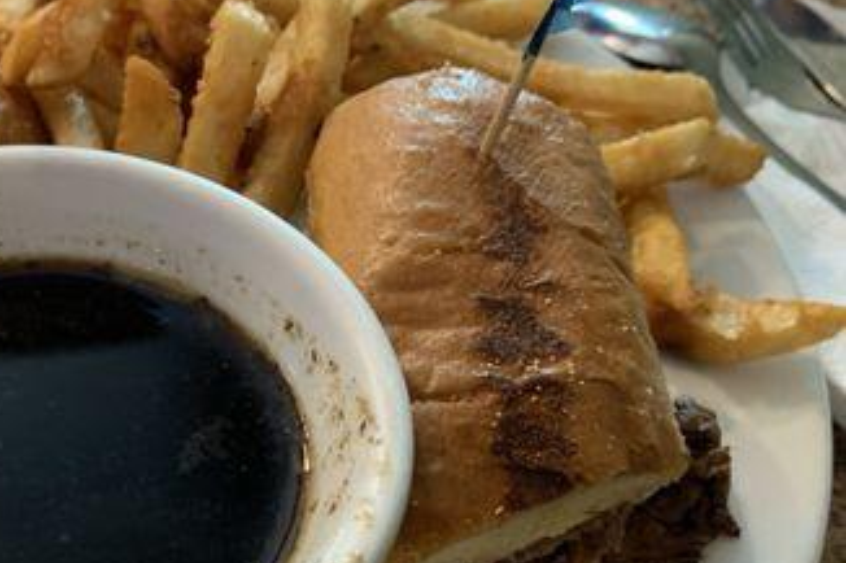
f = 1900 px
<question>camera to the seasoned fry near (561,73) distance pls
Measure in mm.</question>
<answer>323</answer>
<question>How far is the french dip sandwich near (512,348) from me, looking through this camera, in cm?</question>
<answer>26</answer>
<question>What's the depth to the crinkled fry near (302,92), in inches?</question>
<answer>12</answer>
